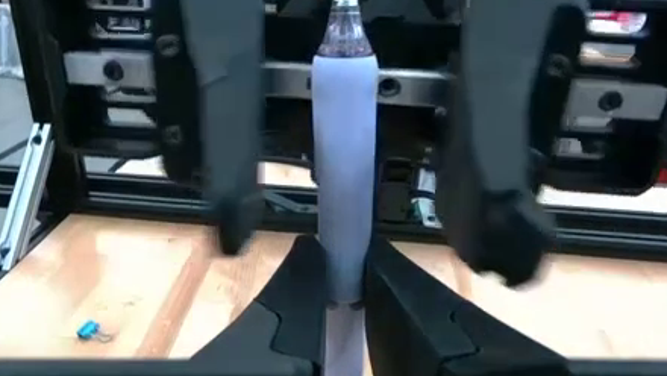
- What depth would a depth sensor at the camera report for the spot at column 247, row 143? (Unit: inches) Reply in plain English.
- Depth: 3.1 in.
- I need to know which is nearer the camera, the spot at column 144, row 18 or the spot at column 2, row 308. Reply in plain English.
- It's the spot at column 144, row 18.
- Depth ordering question: the spot at column 165, row 191 in front of the pale grey-lilac pen at column 341, row 126 relative to the camera?
- no
- Camera distance of the spot at column 306, row 105? (Unit: inches) Reply in plain English.
- The camera is 6.0 in from the spot at column 306, row 105.
- i need the depth for the spot at column 567, row 87
(Unit: inches) Reply in plain English.
- The depth is 5.0 in.
